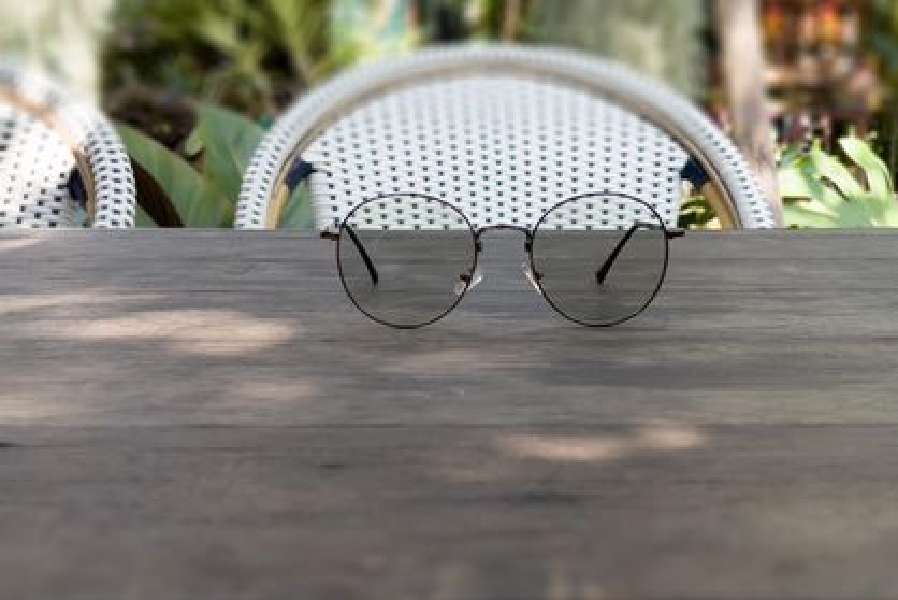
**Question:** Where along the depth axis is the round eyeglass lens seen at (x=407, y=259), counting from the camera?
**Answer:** 0.929m

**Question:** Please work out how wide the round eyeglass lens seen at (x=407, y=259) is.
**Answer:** 0.050m

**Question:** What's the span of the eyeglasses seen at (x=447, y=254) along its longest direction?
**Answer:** 0.127m

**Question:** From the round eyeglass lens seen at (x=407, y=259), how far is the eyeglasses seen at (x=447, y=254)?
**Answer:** 0.018m

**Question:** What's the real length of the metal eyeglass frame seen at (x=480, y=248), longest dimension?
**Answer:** 0.136m

